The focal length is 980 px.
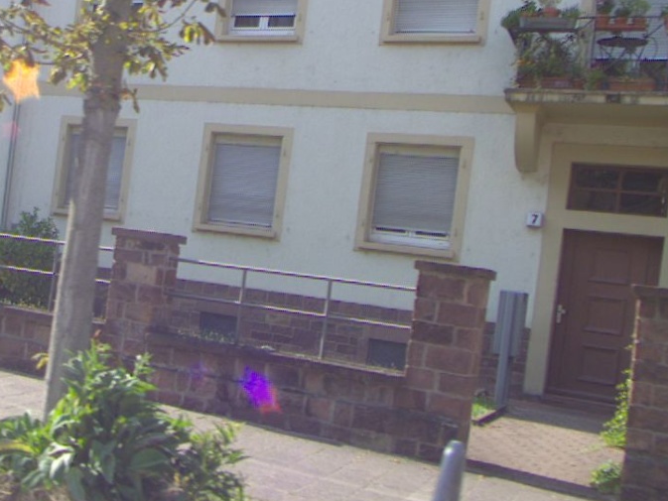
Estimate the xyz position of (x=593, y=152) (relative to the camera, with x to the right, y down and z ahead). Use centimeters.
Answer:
(331, -126, 1427)

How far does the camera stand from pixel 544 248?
1434 centimetres

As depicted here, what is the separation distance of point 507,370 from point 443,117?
12.0 ft

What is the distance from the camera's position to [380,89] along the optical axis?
15.1 m

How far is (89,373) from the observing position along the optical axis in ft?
15.9

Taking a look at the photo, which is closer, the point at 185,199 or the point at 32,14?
the point at 32,14

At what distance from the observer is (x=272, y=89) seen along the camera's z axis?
51.2 ft

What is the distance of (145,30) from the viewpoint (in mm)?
5237

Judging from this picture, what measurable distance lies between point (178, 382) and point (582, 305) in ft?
23.2

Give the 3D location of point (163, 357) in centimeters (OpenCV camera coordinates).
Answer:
(-162, 99, 926)

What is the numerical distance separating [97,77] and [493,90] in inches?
402

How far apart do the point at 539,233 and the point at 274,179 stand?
156 inches

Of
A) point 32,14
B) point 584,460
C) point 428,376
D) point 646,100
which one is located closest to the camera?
point 32,14

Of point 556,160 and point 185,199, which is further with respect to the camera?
point 185,199

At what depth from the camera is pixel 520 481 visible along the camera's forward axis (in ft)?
26.8

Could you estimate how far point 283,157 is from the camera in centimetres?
1547

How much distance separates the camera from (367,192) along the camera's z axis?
15.1m

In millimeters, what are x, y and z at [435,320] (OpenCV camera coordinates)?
(783, 560, 8548)

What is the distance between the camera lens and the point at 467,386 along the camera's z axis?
8.46 m

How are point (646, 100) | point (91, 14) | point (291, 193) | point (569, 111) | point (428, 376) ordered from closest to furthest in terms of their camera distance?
point (91, 14) → point (428, 376) → point (646, 100) → point (569, 111) → point (291, 193)

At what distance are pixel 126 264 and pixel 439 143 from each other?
21.6ft

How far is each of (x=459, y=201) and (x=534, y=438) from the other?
480 cm
